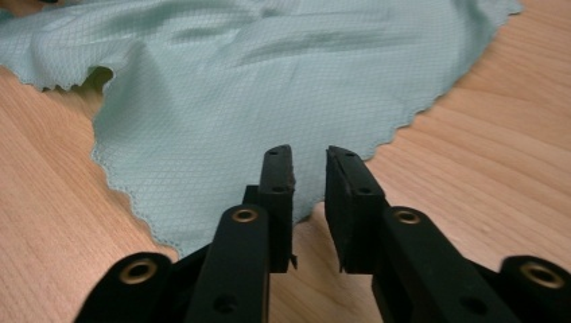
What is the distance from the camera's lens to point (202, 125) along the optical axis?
14.4 cm

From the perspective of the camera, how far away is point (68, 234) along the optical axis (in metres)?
0.119

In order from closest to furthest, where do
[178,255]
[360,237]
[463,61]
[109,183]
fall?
[360,237]
[178,255]
[109,183]
[463,61]

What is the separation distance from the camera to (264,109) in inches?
5.79

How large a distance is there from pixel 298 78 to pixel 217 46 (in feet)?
0.176

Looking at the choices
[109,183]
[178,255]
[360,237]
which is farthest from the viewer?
[109,183]

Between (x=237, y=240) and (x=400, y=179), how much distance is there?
90 millimetres

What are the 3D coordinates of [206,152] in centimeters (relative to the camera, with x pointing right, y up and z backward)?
(-3.6, 0.4, -13.7)

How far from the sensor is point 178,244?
0.115 m

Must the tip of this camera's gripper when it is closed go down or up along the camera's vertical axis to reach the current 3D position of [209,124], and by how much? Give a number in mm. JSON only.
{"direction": "up", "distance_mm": 25}

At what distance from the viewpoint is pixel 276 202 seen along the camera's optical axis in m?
0.074

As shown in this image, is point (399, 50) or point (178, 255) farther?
point (399, 50)

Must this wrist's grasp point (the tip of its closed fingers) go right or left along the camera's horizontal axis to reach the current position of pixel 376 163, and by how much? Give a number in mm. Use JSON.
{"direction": "right", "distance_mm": 32}

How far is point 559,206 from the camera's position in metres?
0.120

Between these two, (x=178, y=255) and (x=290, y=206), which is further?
(x=178, y=255)

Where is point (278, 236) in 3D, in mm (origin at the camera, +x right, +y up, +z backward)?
(-2, -19, -75)

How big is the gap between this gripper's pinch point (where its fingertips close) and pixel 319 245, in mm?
27

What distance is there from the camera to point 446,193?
0.124m

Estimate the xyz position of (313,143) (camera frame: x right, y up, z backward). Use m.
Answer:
(0.013, 0.008, -0.137)

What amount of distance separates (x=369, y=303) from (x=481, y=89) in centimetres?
12.3

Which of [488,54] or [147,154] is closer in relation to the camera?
[147,154]

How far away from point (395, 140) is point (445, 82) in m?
0.048

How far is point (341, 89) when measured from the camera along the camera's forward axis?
0.502 feet

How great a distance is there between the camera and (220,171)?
0.431 feet

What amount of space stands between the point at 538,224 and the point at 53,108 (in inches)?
9.13

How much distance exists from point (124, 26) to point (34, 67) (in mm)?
55

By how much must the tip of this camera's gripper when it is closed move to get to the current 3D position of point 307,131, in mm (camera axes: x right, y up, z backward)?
(2, 21, -28)
